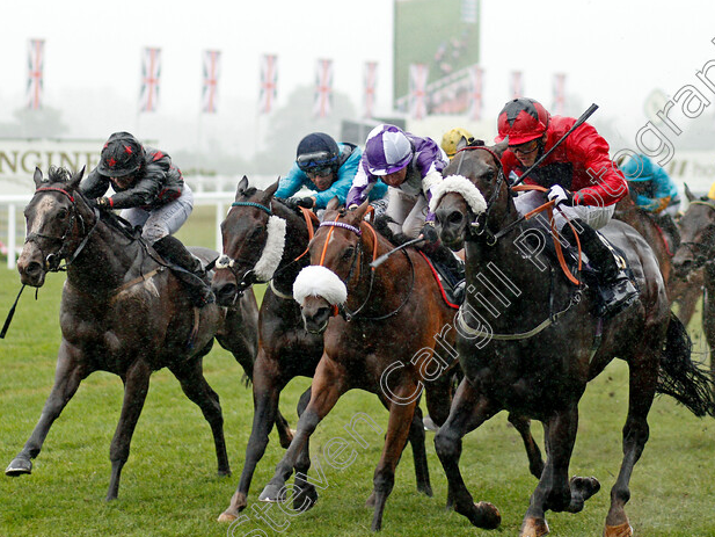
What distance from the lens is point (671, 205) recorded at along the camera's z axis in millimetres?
9105

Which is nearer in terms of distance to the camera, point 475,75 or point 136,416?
point 136,416

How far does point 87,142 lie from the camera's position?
74.1ft

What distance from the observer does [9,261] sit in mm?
14048

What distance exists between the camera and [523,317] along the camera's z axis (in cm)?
423

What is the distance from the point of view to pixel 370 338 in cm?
499

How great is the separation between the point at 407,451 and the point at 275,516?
212 centimetres

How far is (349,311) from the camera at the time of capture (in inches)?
192

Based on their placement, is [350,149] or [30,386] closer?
[350,149]

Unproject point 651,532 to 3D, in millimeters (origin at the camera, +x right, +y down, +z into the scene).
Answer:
(1473, 1323, 4930)

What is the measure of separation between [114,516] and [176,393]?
145 inches

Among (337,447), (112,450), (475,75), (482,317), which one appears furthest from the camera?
(475,75)

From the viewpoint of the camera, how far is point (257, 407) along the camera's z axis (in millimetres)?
5423

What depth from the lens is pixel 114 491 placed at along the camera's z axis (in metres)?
5.57

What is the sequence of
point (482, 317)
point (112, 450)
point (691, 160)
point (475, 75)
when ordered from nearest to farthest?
point (482, 317)
point (112, 450)
point (691, 160)
point (475, 75)

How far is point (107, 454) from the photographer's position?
6.65 m

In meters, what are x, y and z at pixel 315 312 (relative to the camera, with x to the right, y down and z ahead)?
(-0.18, 0.19, 4.35)

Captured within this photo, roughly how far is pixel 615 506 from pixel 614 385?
16.4 ft

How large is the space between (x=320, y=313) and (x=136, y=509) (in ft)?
5.93

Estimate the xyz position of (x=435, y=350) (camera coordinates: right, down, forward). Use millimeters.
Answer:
(412, 436, 5269)

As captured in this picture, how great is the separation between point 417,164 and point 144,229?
1878mm

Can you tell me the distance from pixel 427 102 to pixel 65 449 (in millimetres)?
36248

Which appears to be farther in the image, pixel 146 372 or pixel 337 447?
pixel 337 447
